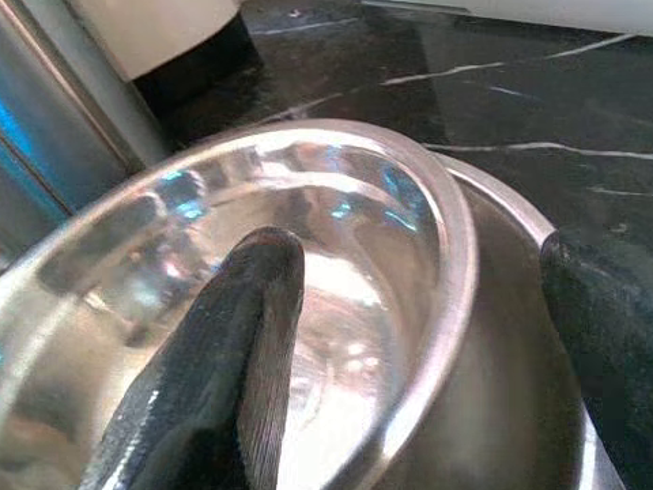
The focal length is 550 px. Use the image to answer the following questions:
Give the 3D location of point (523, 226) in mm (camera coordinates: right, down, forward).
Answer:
(50, -5, 134)

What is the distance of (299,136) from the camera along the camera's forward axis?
169mm

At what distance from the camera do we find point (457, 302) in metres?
0.105

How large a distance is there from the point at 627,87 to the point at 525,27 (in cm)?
8.8

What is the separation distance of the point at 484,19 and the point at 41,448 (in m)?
0.301

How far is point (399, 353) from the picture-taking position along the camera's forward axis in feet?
0.507

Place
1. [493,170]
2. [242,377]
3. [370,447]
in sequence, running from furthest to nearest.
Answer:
[493,170] > [370,447] > [242,377]

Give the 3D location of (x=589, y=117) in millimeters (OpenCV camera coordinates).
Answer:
(109, -52, 215)

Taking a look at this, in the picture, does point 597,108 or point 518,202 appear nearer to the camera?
point 518,202

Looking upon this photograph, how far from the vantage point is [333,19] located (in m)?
0.403

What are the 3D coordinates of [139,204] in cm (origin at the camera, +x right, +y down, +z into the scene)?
(-6.2, -1.3, 18.5)

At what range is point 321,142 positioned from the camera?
16.5 cm

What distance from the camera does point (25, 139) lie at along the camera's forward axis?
9.75 inches

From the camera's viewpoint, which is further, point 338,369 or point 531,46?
point 531,46

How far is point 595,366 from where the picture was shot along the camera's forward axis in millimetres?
79

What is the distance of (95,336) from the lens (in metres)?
0.179

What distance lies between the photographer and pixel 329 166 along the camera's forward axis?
0.166m

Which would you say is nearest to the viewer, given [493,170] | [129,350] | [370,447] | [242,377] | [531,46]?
[242,377]

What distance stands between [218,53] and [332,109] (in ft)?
0.475

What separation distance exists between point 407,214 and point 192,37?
288mm

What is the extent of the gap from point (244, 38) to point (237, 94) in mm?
79

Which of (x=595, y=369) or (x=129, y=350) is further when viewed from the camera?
(x=129, y=350)

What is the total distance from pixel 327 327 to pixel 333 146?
5.6 centimetres
